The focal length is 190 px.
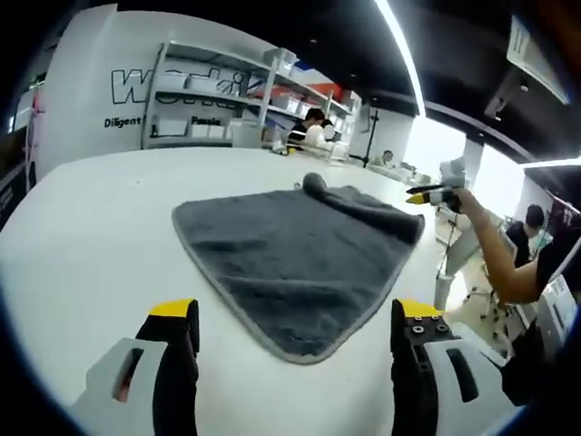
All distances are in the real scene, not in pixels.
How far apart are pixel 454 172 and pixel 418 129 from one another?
5.416 meters

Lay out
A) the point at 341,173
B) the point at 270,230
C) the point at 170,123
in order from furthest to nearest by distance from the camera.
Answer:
the point at 170,123
the point at 341,173
the point at 270,230

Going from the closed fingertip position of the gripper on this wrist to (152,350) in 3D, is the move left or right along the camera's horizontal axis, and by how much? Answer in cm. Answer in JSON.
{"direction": "left", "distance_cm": 6.7}

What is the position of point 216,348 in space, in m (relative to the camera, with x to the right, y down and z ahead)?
(-0.060, 0.101, 0.117)

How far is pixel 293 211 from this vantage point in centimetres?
37.8

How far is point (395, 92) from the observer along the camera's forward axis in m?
3.711

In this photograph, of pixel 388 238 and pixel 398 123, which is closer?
pixel 388 238

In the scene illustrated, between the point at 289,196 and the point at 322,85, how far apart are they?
475.2cm

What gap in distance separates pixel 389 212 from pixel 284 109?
10.265 ft

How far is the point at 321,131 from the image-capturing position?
136.5 cm

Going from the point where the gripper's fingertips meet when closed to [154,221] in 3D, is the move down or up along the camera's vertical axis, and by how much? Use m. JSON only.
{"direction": "up", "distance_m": 0.048}

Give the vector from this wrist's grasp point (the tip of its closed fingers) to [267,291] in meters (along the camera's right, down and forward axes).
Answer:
(-0.023, 0.020, 0.054)

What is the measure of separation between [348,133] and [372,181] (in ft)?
14.656

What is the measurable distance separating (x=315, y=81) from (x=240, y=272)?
15.762 ft

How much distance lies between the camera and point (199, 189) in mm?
392

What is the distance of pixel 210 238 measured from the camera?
23.5cm

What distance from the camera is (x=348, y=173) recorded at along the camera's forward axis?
1143 mm

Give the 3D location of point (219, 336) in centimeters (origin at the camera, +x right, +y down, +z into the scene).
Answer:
(-6.0, 9.6, 12.8)

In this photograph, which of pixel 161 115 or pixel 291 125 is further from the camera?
pixel 291 125

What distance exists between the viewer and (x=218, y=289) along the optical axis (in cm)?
16.8

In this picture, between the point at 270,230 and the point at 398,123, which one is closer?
the point at 270,230

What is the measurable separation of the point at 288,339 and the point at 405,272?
0.230 metres

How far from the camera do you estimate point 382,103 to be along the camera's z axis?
459.5 centimetres

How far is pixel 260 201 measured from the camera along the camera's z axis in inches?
15.44

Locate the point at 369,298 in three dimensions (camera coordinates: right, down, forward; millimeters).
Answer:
(87, 90, 195)

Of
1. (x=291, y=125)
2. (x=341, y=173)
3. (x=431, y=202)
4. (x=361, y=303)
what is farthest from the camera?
(x=291, y=125)

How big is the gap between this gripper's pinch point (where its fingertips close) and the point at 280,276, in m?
0.081
